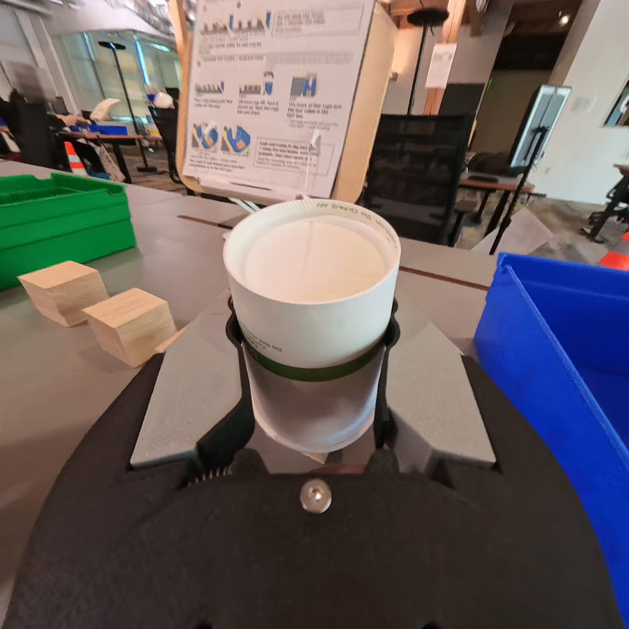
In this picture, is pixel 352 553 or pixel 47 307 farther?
pixel 47 307

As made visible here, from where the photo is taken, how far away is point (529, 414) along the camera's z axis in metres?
0.165

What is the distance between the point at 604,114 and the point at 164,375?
732.5cm

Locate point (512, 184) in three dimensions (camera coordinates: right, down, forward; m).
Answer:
(1.274, -0.837, 1.701)

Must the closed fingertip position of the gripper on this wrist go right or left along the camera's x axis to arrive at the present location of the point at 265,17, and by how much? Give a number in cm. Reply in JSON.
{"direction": "left", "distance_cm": 6.7}

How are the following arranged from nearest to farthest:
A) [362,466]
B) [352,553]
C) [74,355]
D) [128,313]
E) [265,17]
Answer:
1. [352,553]
2. [362,466]
3. [128,313]
4. [74,355]
5. [265,17]

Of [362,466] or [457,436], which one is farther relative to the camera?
[362,466]

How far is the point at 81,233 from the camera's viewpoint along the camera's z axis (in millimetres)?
403

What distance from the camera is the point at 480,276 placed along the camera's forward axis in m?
0.454

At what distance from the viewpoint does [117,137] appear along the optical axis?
3514mm

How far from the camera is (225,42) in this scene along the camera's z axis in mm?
392

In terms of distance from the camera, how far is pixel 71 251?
399 mm

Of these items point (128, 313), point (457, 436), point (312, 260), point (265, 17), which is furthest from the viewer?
point (265, 17)

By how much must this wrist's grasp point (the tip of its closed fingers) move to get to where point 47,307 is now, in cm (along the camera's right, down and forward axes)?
(-29.7, 0.7, 14.1)

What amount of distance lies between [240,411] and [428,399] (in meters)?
0.051

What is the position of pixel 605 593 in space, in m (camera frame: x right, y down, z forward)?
(0.046, 0.044, 0.042)

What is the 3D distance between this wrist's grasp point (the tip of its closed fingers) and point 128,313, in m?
0.191

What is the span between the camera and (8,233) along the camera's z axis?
13.02 inches

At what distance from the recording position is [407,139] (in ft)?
4.126

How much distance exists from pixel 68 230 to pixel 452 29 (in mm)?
5100

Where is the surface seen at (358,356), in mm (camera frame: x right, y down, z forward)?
(16, 15, 98)

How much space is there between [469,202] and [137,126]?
6.060 metres

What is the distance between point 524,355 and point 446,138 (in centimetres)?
132.1

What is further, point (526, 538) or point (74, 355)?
point (74, 355)

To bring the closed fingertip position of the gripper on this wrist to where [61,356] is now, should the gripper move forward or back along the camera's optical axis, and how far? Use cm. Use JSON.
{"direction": "forward", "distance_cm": 10.8}

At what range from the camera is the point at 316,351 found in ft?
0.294

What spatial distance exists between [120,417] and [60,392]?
0.777ft
